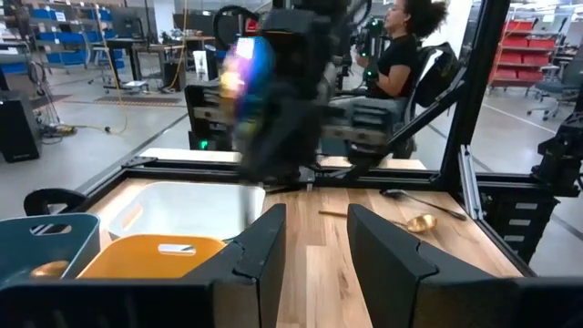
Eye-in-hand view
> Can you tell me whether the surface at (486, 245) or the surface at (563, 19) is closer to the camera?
The surface at (486, 245)
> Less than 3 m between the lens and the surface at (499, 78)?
No
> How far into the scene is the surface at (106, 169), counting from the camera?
Approx. 2.62 m
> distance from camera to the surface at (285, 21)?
Approx. 0.22 m
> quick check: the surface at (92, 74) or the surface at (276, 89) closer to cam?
The surface at (276, 89)
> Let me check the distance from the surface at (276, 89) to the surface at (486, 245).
Approx. 0.46 m
